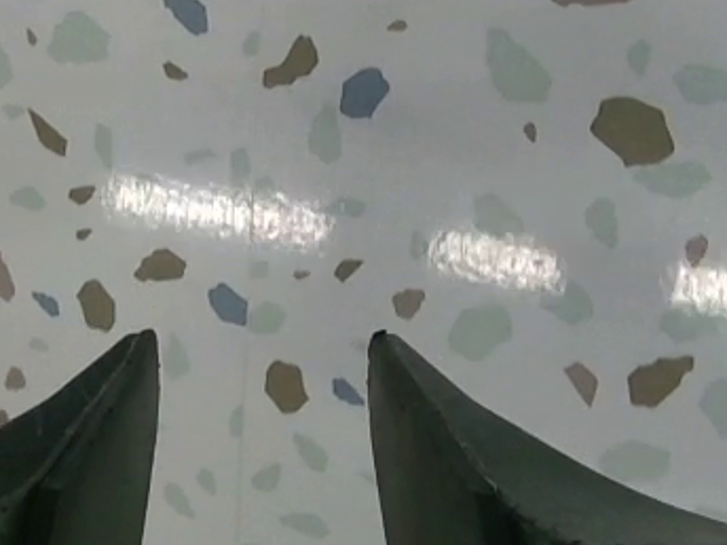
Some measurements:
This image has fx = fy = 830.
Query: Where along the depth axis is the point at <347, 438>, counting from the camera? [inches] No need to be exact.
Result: 11 in.
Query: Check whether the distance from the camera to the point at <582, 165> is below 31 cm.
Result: Yes.
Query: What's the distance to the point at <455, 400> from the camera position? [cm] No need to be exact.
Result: 11 cm.
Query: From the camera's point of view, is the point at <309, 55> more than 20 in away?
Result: No.
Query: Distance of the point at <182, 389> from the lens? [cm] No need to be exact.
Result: 28 cm.
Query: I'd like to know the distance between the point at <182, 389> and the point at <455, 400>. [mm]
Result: 187 mm.
